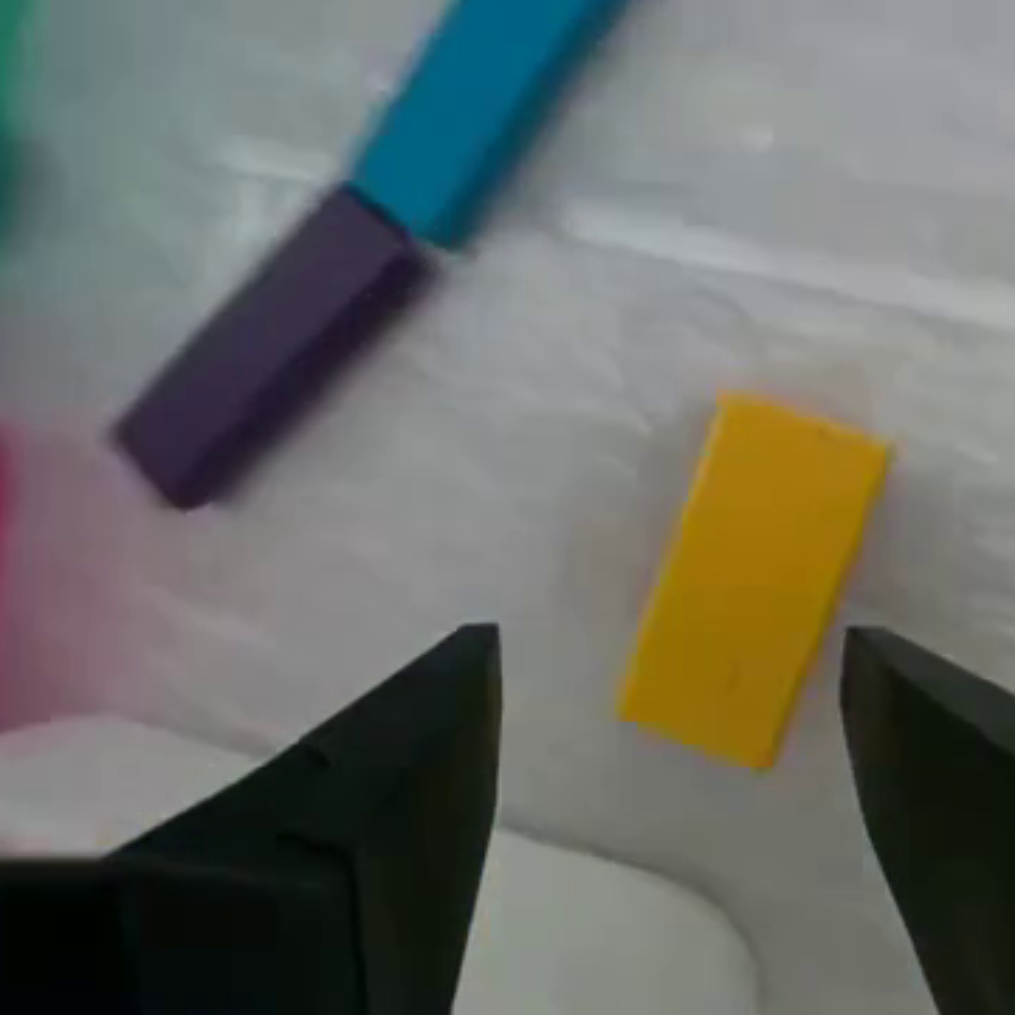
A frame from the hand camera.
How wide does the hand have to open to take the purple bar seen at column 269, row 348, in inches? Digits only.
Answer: 1
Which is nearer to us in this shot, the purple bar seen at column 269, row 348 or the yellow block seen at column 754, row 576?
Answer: yellow block
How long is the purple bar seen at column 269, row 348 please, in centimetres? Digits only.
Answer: 8
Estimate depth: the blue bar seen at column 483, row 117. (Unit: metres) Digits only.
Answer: 0.18
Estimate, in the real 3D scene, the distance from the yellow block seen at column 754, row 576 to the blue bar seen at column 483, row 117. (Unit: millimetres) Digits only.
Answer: 103
